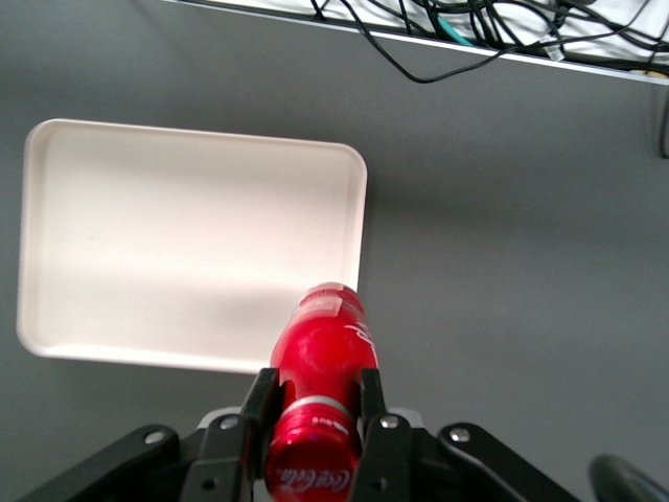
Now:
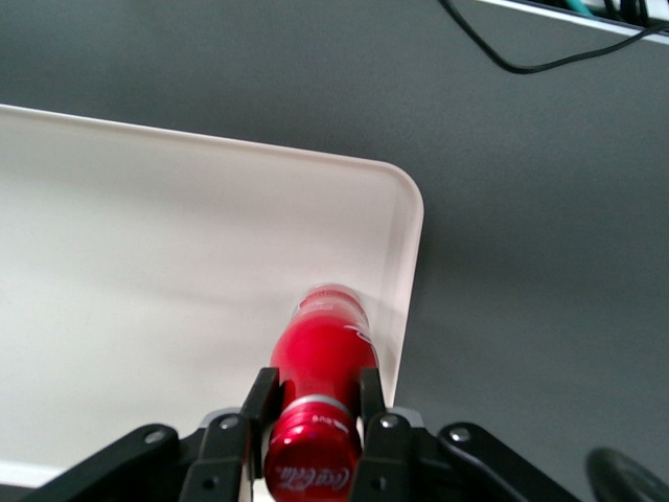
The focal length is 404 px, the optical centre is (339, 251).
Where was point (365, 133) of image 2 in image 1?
[328, 126]
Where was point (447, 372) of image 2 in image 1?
[390, 276]
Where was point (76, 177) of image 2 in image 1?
[148, 165]
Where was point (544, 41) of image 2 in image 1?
[437, 62]
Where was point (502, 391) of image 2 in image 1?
[426, 286]
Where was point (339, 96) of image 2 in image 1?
[310, 104]
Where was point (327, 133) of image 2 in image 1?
[304, 128]
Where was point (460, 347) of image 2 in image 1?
[397, 259]
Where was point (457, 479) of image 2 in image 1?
on the gripper
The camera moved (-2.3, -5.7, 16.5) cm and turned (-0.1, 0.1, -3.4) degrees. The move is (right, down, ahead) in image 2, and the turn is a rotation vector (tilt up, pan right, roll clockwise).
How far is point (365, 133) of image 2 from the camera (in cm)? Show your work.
Same point in image 1: (328, 126)
Lens distortion: small
Corrected for the turn = (328, 126) rotated by (0.1, -0.1, 3.4) degrees = (335, 125)
Shift in x = 335 - 365 = -30 px
Pixels from centre = 335 - 339 = -4 px
Depth = (focal length × move right - pixels from centre × move ahead) / shift = (404 × (-2.3) - (-4) × 16.5) / (-30) = (-929.2 - (-66)) / (-30) = -863.2 / (-30) = 28.8 cm
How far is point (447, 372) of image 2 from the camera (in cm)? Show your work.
Same point in image 1: (390, 276)
Lens distortion: small
Corrected for the turn = (390, 276) rotated by (0.1, -0.1, 3.4) degrees = (388, 278)
Shift in y = 278 - 372 = -94 px
Pixels from centre = 278 - 251 = 27 px
Depth = (focal length × move down - pixels from centre × move ahead) / shift = (404 × (-5.7) - 27 × 16.5) / (-94) = (-2302.8 - 445.5) / (-94) = -2748.3 / (-94) = 29.2 cm
